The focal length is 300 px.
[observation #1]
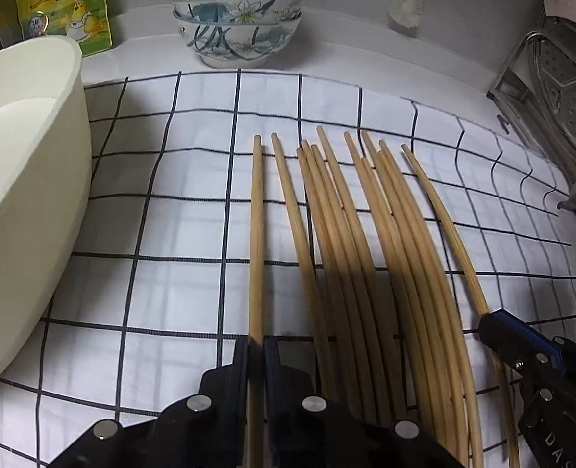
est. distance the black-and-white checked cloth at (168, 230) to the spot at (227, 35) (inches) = 6.6
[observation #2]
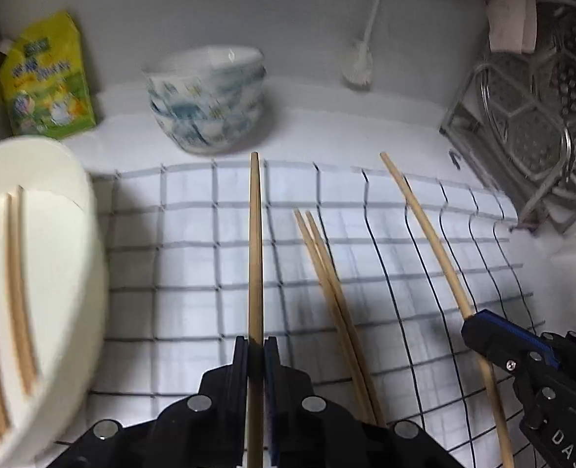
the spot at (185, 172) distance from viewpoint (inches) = 10.1
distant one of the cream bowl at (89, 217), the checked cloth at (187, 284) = checked cloth
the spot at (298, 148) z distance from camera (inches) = 13.5
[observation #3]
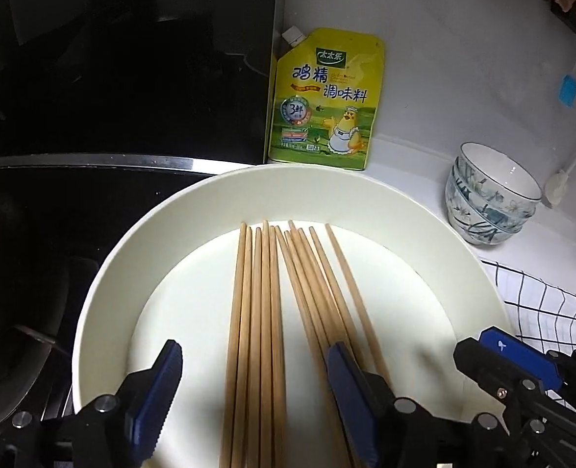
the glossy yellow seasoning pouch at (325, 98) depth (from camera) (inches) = 13.0
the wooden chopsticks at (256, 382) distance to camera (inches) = 6.9
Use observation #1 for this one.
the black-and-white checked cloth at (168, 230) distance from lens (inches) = 6.0
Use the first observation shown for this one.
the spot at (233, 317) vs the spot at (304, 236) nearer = spot at (233, 317)
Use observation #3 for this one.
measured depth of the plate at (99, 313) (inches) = 5.8
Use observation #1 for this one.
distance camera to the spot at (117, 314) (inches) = 4.9
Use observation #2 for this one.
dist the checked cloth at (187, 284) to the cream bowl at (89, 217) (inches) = 3.7
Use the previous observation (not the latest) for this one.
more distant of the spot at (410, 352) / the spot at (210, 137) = spot at (210, 137)
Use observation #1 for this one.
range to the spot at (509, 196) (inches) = 9.2
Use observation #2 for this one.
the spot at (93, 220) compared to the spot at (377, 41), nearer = spot at (93, 220)
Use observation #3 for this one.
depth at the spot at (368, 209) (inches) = 10.1
